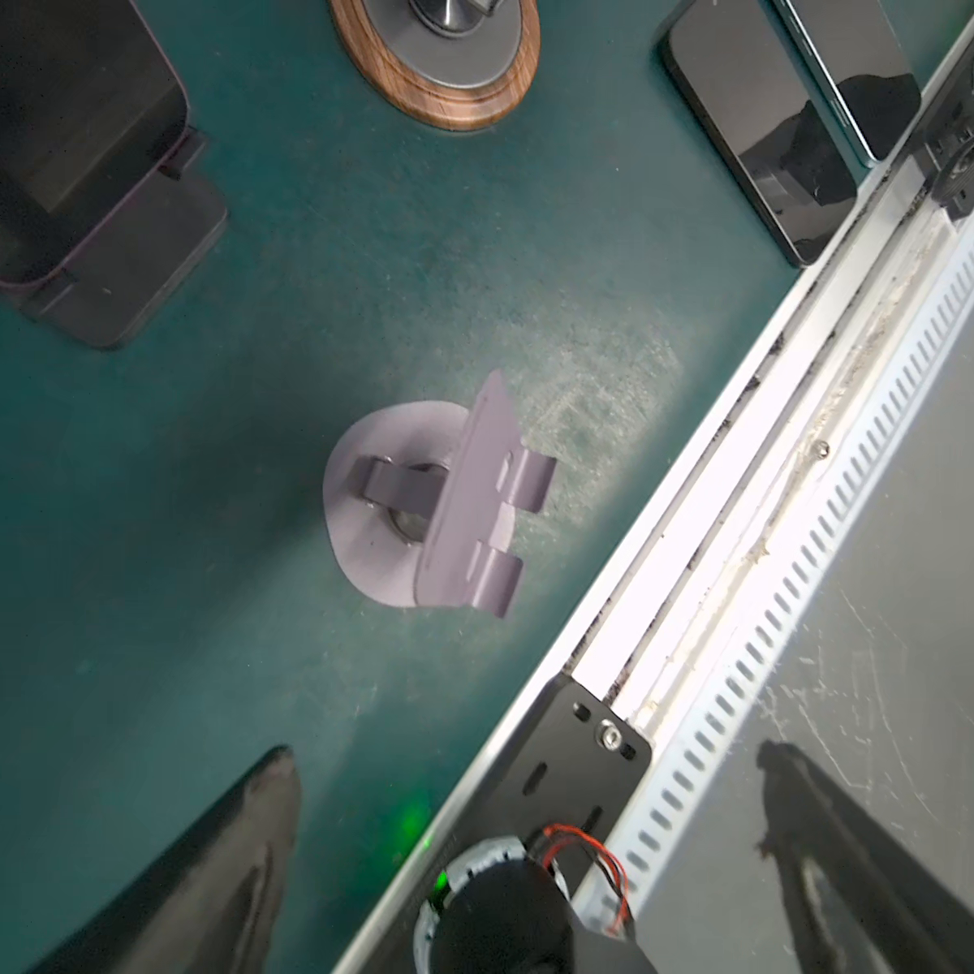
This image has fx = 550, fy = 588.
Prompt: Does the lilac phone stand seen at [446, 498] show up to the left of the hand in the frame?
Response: Yes.

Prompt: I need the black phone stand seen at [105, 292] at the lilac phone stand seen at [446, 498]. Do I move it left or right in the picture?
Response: Right.

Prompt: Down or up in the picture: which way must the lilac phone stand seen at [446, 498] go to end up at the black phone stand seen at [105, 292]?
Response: Up.

